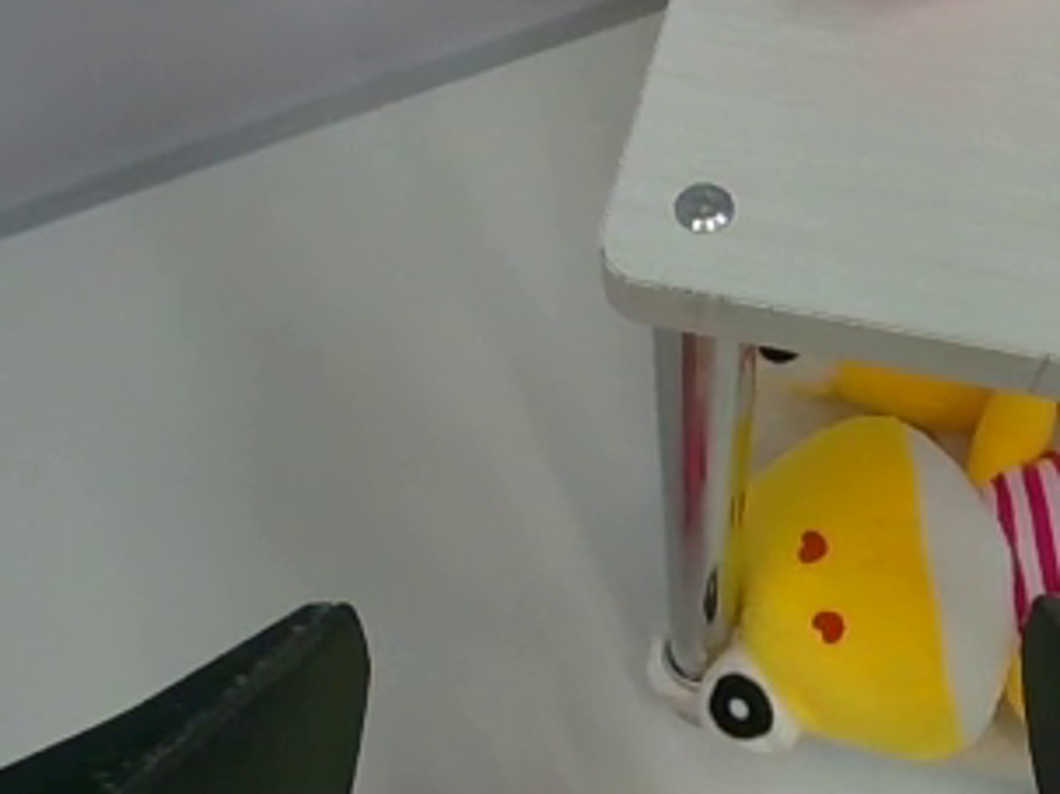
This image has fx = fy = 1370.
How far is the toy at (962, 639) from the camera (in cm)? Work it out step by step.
Real size ≈ 9.4 cm
Endpoints: (962, 473), (962, 746)
Apparent size = 746 − 473 = 273 px
Distance = focal length × real size / apparent size = 1370 × 9.4 / 273 = 47.2 cm
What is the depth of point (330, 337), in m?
0.67
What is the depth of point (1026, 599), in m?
0.47
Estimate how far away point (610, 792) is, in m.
0.57
